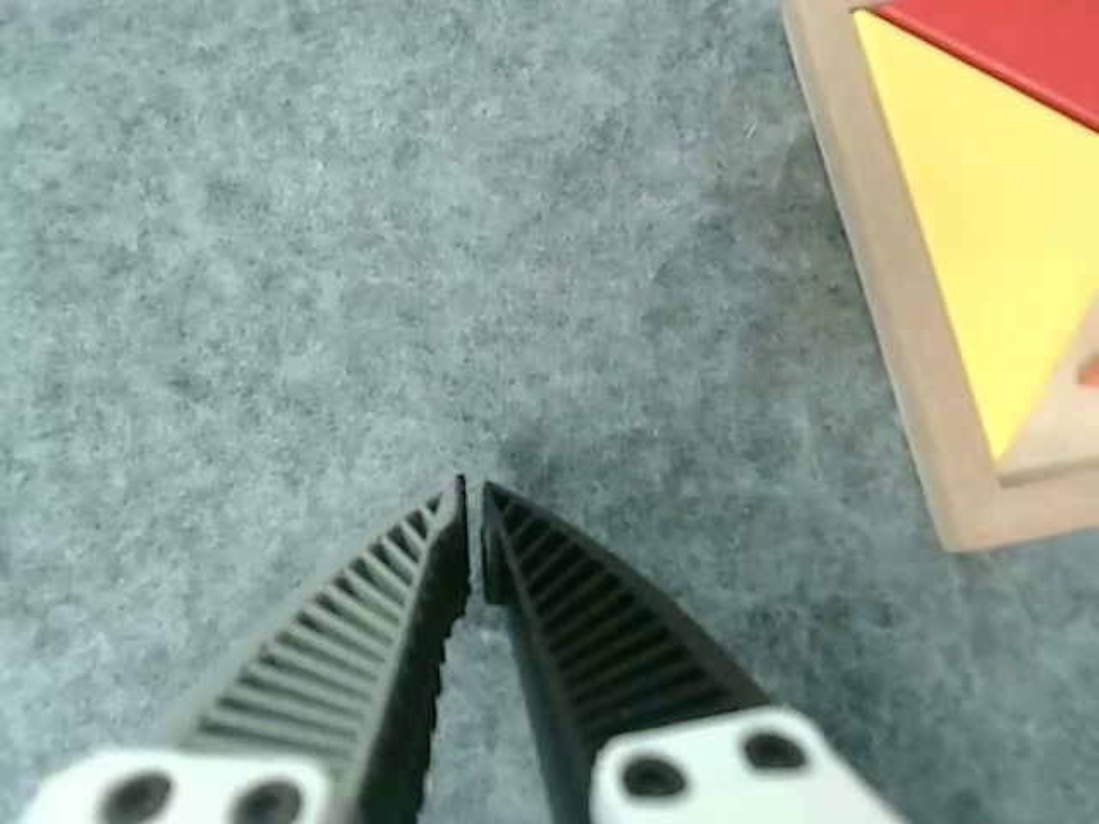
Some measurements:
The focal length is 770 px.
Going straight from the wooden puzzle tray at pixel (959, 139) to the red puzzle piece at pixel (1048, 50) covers 27 millimeters.
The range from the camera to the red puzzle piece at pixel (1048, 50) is 156 millimeters.
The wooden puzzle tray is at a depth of 154 millimeters.
